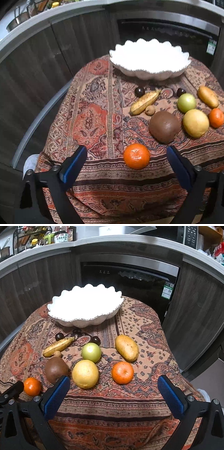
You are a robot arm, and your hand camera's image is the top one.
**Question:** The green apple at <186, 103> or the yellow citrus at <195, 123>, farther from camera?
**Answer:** The green apple is the farther one.

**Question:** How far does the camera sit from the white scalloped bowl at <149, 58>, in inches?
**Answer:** The depth is 15.1 in.

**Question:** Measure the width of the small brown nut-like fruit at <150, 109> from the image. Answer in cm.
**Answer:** 2.4 cm

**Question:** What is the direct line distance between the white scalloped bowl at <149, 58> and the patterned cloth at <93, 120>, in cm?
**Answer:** Around 33.2 cm, point to point.

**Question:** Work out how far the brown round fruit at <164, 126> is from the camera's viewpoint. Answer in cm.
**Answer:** Its depth is about 17.6 cm.

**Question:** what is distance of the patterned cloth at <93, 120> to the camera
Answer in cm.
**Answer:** The depth is 24.9 cm.

